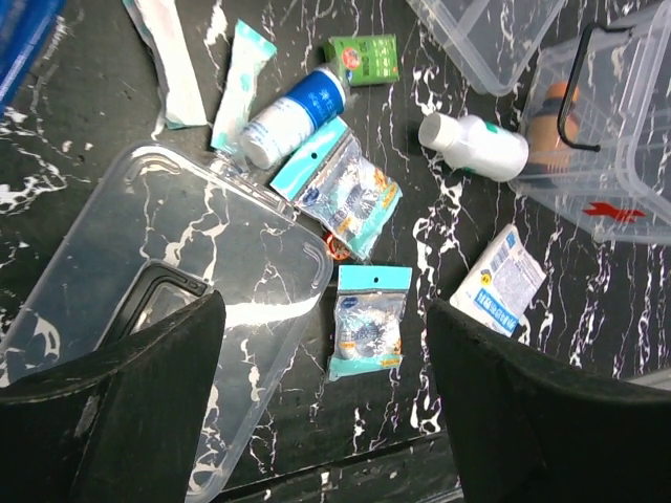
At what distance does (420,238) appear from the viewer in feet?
1.243

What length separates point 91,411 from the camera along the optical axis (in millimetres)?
67

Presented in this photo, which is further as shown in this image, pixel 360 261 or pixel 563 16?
pixel 563 16

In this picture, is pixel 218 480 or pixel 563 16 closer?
pixel 218 480

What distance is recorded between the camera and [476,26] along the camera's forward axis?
385 mm

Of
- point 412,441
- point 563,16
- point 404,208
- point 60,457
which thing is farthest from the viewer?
point 563,16

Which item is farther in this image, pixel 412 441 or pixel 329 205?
pixel 412 441

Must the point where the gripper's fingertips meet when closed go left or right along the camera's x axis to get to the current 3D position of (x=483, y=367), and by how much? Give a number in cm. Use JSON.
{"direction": "right", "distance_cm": 3.7}

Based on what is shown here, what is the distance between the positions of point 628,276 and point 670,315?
0.462 feet

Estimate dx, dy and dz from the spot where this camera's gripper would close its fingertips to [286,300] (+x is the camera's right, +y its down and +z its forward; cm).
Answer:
(-3.0, 1.7, 17.4)

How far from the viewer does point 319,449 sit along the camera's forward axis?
1.152 feet

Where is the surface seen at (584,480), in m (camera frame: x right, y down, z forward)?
(0.038, 0.034, 0.060)

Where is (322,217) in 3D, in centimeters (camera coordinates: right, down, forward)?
(-0.4, -2.8, 31.6)

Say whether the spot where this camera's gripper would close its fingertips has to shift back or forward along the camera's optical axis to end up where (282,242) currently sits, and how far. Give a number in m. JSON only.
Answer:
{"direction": "forward", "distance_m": 0.168}

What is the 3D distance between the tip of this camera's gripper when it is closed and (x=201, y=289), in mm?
146

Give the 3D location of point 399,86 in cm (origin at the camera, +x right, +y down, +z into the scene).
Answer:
(6.2, -14.5, 35.3)

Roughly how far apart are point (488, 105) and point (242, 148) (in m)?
0.260

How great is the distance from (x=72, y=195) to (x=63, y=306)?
7.0cm

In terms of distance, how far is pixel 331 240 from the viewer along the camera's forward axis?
33.0 centimetres

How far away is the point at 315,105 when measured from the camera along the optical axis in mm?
282

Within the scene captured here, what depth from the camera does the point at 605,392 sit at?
0.065 meters

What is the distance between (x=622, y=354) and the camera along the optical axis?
1.834ft

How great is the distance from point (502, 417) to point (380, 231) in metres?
0.259

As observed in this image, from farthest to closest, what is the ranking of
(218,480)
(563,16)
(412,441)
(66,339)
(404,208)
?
(563,16) > (412,441) > (404,208) > (218,480) > (66,339)

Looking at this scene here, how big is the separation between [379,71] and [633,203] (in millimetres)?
256

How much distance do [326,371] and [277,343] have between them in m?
0.053

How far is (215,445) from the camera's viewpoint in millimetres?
309
